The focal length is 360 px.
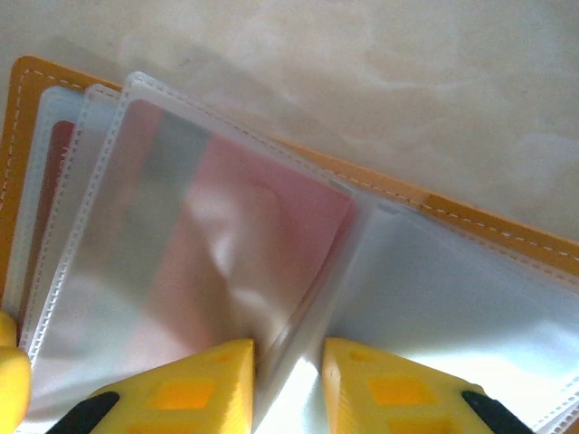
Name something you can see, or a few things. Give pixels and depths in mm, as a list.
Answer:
- red card (262, 212): 80 mm

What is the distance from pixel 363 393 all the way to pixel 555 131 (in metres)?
0.071

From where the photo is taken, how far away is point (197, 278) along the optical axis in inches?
3.32

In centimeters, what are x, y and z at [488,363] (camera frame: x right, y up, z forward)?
(4.4, -3.2, 7.8)

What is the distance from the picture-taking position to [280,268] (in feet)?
0.270

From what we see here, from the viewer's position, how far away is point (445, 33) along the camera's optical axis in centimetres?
7.9

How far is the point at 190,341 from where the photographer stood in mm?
88

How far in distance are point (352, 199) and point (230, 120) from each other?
0.035 metres

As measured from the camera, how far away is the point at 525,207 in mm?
83

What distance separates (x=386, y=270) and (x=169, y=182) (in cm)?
5.2

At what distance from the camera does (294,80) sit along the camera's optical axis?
8.5 centimetres

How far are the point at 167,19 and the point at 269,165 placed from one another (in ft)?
0.150

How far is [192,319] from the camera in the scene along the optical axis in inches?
3.41

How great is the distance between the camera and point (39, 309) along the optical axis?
0.088m

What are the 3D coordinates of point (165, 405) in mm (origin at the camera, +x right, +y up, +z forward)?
(-22, -32, 62)
